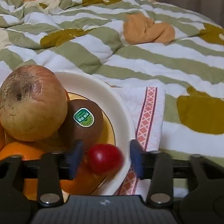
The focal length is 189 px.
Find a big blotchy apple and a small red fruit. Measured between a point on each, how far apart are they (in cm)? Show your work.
Big blotchy apple: pixel (32, 103), depth ≈ 14.7 cm
Small red fruit: pixel (105, 158), depth ≈ 14.7 cm
Offset in the image plane ≈ 7.5 cm
Depth offset = 14.7 - 14.7 = 0.0 cm
Distance = √(offset in the image plane² + depth offset²) = √(7.5² + 0.0²) = 7.5 cm
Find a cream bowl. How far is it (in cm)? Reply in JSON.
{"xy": [122, 105], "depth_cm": 21.7}
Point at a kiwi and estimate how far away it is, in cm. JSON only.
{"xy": [84, 121], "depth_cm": 19.1}
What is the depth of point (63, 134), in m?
0.189
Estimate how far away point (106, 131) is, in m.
0.222
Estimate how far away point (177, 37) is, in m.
0.700
